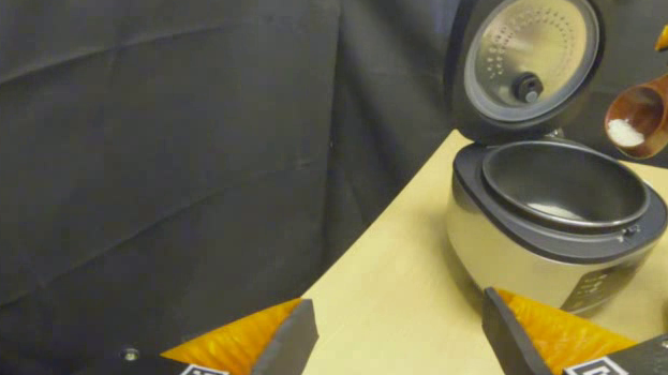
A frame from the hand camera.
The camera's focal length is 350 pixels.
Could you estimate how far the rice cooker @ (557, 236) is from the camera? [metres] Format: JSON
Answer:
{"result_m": 0.275}
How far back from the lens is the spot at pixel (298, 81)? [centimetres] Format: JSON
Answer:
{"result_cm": 79.8}
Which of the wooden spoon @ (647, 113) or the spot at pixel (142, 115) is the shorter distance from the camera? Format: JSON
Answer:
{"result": "wooden spoon @ (647, 113)"}
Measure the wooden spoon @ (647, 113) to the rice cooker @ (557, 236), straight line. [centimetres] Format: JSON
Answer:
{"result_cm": 17.3}
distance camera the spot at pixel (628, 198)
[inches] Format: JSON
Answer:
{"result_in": 12.2}
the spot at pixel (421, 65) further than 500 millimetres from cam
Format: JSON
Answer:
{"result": true}
